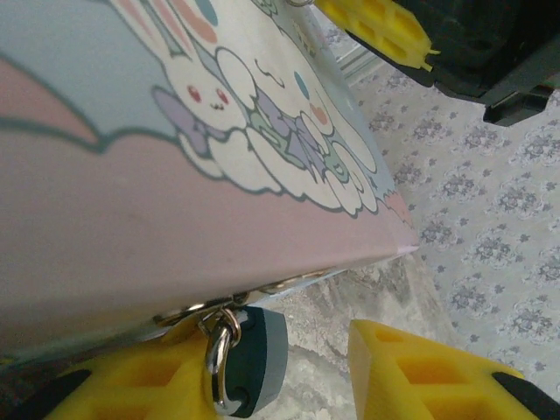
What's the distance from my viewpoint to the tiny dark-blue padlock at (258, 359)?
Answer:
~0.085 m
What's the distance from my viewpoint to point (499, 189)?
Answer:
~0.528 m
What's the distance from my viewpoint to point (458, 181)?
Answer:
~0.560 m
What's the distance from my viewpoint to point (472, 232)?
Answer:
~0.540 m
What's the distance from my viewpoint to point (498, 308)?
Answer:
~0.508 m
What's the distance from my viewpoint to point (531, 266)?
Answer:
~0.494 m
